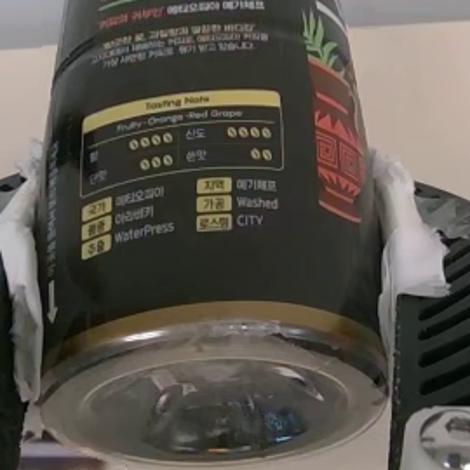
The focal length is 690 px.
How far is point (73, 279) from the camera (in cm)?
9.6
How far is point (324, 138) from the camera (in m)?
0.105
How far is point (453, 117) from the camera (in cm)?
27.8
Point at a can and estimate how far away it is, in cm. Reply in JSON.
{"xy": [208, 235], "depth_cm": 9.2}
